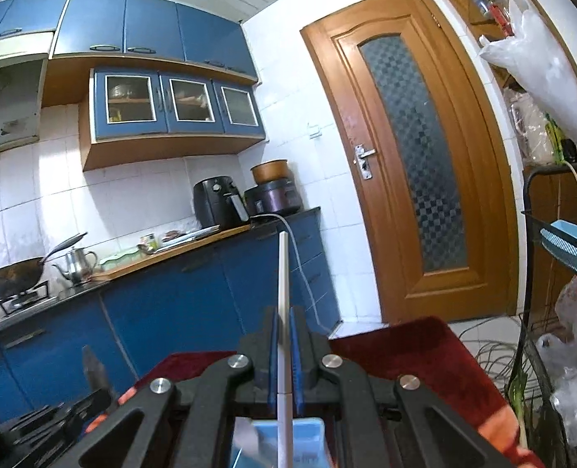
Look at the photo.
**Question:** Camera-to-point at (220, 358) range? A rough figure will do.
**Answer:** I'd estimate 430mm.

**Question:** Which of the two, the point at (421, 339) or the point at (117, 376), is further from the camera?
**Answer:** The point at (117, 376) lies farther out.

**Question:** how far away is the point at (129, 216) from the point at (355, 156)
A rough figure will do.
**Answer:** Roughly 1204mm in a straight line.

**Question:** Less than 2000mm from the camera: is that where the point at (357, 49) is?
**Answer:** yep

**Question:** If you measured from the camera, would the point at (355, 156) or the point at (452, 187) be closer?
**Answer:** Looks like the point at (452, 187).

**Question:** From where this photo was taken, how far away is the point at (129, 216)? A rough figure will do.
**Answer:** Its depth is about 1107mm.

